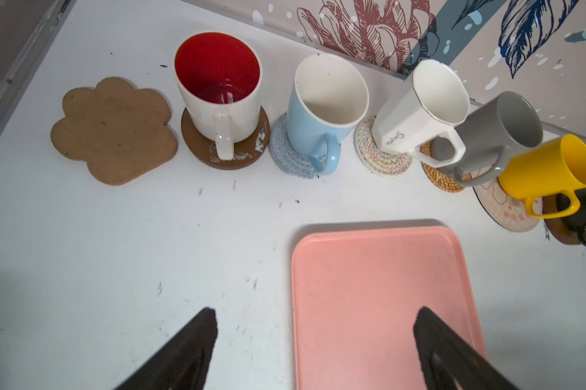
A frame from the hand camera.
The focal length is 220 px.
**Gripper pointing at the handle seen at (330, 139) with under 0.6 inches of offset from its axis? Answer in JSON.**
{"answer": false}

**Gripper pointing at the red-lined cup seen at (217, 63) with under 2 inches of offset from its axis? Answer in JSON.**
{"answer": false}

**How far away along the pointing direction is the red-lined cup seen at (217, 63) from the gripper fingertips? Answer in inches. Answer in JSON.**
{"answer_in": 9.0}

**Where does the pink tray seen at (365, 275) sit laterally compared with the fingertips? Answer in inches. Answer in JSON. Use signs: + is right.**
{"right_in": 2.9}

